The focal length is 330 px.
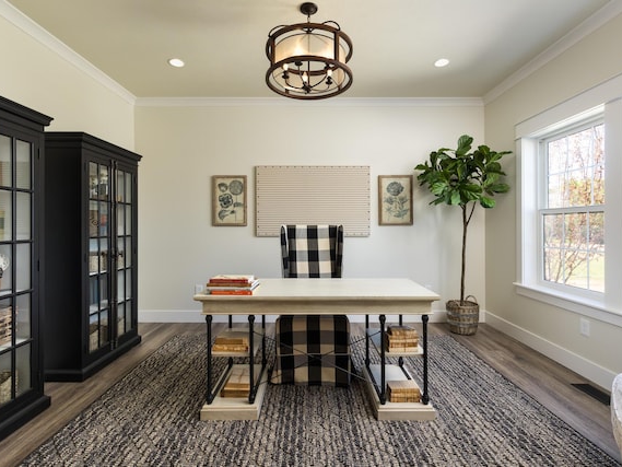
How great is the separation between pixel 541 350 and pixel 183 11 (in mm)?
4023

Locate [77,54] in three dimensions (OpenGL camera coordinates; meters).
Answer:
(-2.07, 1.59, -3.02)

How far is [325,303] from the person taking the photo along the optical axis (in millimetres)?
1962

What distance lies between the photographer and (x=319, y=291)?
205cm

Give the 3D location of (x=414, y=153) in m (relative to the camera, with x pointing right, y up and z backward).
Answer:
(1.24, 0.95, -3.94)

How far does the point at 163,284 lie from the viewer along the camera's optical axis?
4.04m

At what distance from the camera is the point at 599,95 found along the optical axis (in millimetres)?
2335

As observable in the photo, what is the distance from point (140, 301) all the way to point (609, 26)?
198 inches

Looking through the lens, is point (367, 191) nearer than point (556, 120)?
No

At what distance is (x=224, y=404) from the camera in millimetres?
2020

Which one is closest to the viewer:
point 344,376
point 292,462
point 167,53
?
point 292,462

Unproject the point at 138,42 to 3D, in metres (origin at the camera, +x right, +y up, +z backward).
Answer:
(-1.43, 1.59, -2.81)

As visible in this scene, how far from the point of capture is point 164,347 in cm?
322

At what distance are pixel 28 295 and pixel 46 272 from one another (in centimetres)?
58

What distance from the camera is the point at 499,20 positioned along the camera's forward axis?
243 cm

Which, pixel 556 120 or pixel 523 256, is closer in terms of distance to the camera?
pixel 556 120

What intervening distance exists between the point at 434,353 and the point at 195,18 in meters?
3.34

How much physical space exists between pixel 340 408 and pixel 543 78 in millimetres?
3228

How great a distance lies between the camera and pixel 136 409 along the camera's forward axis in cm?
213

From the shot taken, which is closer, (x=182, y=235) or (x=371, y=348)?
(x=371, y=348)

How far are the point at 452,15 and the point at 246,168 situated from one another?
8.29ft

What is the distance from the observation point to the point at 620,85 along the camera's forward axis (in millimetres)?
2169

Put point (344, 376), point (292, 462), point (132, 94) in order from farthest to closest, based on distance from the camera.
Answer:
point (132, 94) → point (344, 376) → point (292, 462)
